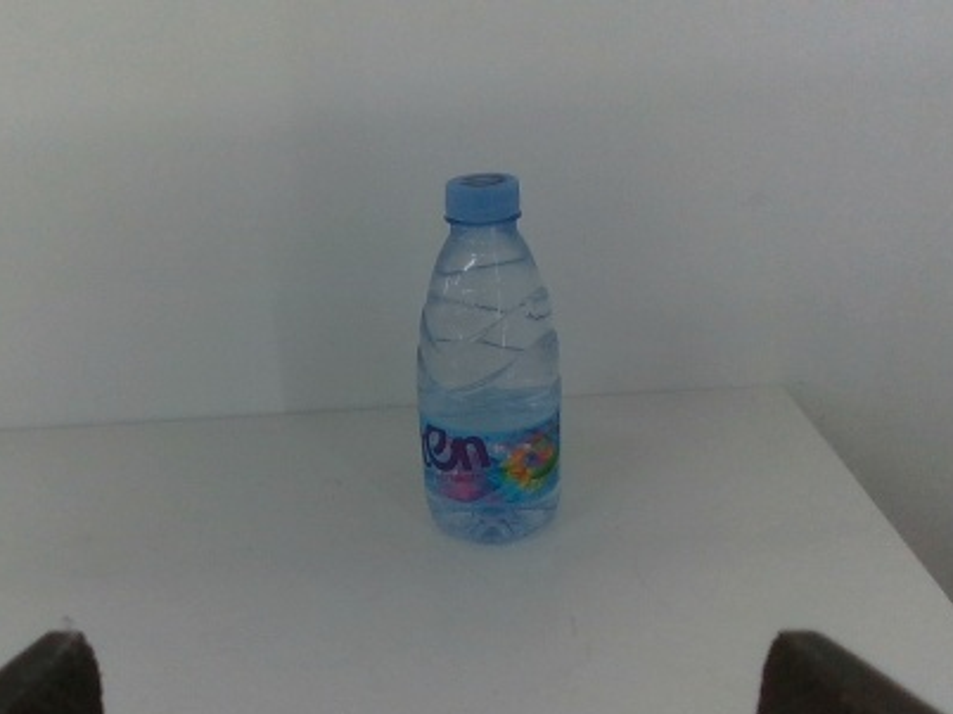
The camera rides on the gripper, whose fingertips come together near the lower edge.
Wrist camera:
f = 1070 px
Question: what depth is the bottle at (491, 378) at
Answer: approximately 0.467 m

Question: Is the bottle at (491, 378) leftward or rightward of the gripper?
Answer: right

